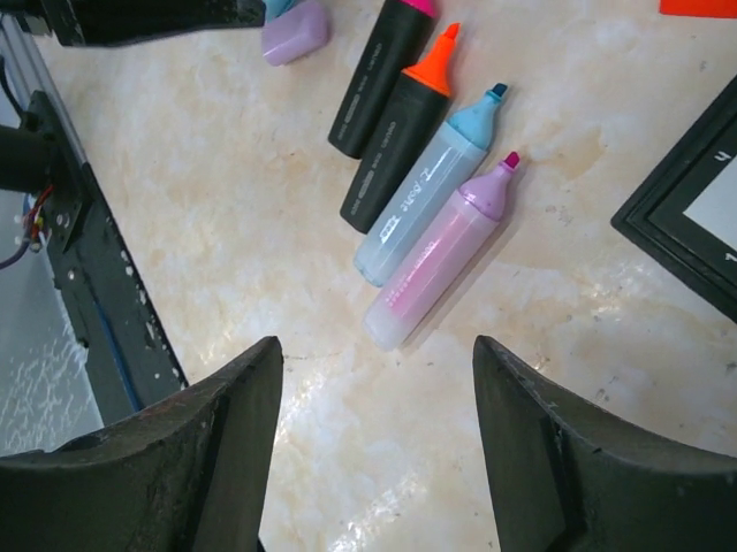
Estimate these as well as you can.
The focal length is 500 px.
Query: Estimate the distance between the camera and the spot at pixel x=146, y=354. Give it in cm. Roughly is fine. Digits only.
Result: 40
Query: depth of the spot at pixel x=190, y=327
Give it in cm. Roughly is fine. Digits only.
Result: 36
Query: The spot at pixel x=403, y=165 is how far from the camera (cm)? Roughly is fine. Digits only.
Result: 22
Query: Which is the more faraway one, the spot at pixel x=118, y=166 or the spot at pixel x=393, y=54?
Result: spot at pixel x=118, y=166
